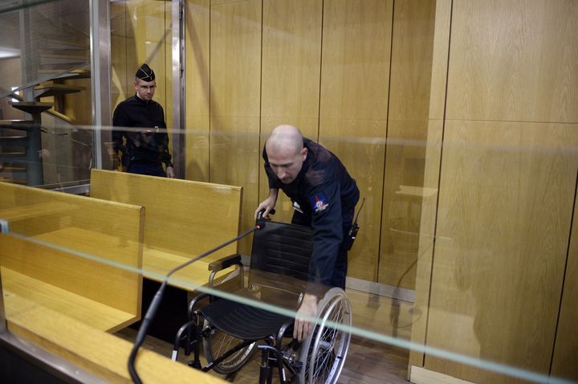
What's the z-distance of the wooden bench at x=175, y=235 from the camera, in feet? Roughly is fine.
11 ft
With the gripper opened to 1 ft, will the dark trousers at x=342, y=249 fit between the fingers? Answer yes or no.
No
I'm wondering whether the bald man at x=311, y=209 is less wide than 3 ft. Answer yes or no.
Yes
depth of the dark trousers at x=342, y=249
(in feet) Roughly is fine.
10 ft
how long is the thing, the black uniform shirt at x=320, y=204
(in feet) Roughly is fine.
2 ft
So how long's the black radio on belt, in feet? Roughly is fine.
1 ft
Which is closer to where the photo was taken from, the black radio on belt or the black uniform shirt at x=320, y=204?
The black uniform shirt
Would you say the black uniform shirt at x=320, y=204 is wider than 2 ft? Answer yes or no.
No
